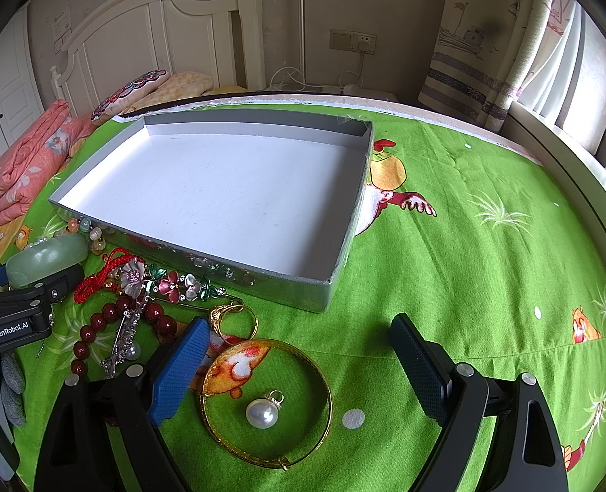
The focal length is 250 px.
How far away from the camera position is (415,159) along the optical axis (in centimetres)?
21.7

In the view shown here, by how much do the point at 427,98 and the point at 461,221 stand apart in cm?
64.0

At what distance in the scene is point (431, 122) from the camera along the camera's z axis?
0.29 m

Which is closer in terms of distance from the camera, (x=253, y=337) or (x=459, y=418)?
(x=459, y=418)

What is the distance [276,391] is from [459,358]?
94 millimetres

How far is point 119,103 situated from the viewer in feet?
1.98

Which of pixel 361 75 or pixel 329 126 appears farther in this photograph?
pixel 361 75

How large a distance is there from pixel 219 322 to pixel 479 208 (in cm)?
21.6

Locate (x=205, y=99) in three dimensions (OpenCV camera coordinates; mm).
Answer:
(-167, -253, 352)

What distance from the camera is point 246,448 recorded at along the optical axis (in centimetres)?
8.0

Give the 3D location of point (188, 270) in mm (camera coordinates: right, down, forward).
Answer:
(-63, 13, 127)

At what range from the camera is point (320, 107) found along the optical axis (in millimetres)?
299

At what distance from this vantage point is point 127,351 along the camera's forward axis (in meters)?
0.10

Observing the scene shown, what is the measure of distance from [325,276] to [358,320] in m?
0.03

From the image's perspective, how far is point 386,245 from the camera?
15.0 centimetres

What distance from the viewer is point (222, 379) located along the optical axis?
0.10 meters

